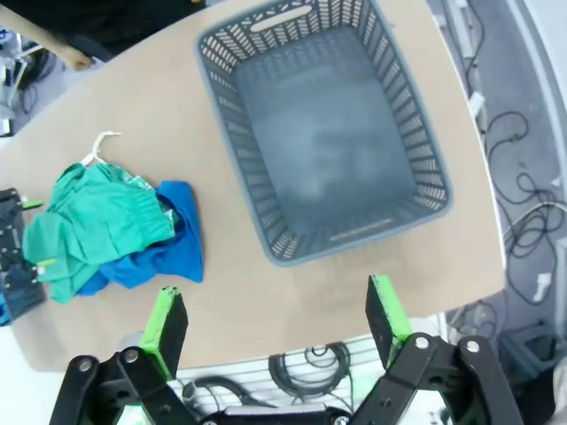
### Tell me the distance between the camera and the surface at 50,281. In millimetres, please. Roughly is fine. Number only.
449

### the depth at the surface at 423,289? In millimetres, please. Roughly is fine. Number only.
461

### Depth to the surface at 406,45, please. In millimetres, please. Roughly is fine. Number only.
412

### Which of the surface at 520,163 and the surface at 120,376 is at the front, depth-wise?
surface at 120,376

